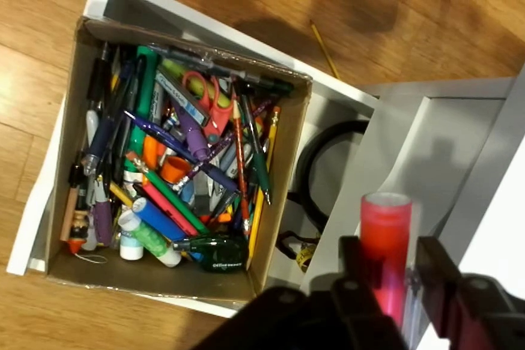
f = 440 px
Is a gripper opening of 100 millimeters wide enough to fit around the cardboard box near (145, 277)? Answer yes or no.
no
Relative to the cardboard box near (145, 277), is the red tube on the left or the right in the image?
right
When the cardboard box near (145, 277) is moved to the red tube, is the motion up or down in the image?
up
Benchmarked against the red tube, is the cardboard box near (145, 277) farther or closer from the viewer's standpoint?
farther
